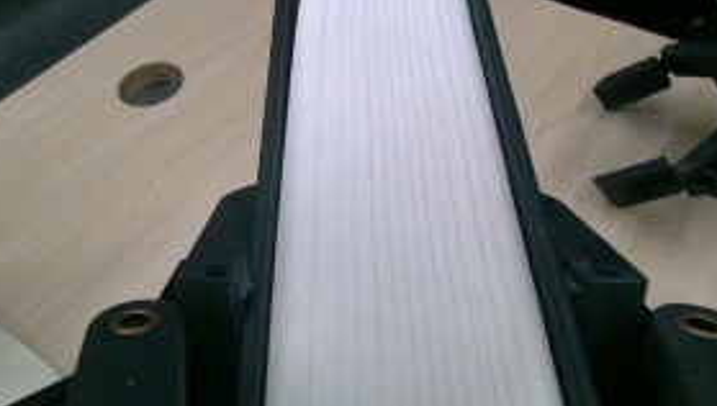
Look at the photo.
Depth reading at pixel (217, 232)? Tell me briefly.
Answer: Estimated at 0.085 meters.
Which of pixel (335, 24) or pixel (481, 317) is the shorter distance from the camera? Answer in a sentence.
Answer: That would be pixel (481, 317).
Tell me the distance from the viewpoint to pixel (50, 119). Tell me briefly.
Answer: Looks like 0.390 meters.
What distance is pixel (564, 96) from the camera at? Tell me briefly.
Answer: Somewhere near 0.388 meters.
Could you tell me how far apart pixel (335, 24) and pixel (461, 101) really are? Tell me briefly.
Answer: Just about 0.038 meters.
For this image, determine the depth of pixel (461, 101). Tell me briefly.
Answer: Around 0.102 meters.
